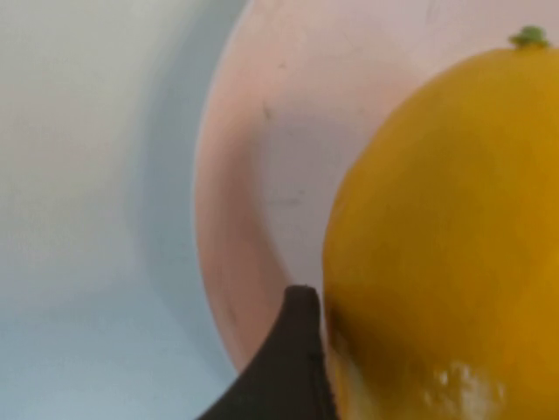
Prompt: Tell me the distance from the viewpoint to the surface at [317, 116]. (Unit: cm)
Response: 15.5 centimetres

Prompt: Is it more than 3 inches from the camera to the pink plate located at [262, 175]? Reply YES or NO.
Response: YES

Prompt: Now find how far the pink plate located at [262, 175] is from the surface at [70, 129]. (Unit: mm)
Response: 65 millimetres

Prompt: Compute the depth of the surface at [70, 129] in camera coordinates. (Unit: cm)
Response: 17.1 centimetres

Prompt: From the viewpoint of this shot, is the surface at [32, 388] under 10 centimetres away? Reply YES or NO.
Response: NO

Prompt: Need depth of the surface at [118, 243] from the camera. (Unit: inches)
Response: 6.9 inches

